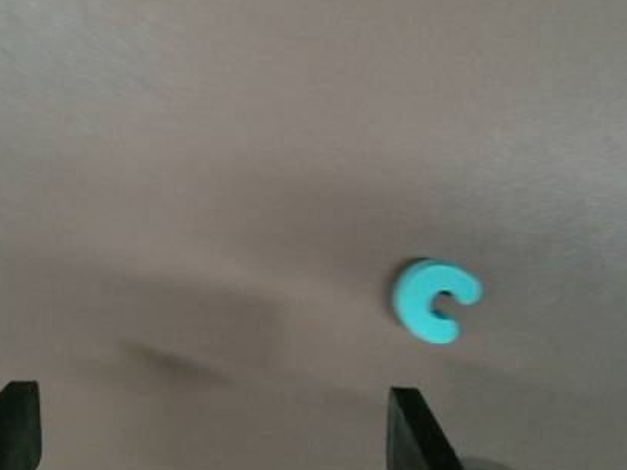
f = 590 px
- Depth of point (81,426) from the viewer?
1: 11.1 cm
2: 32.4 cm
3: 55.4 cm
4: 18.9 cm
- 4
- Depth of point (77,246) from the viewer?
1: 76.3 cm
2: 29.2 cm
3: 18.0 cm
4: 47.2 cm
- 3
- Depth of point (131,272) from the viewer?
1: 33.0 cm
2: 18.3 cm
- 2
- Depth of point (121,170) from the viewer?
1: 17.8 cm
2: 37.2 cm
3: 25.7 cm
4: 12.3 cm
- 1
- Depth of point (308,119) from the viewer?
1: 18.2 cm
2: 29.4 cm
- 1
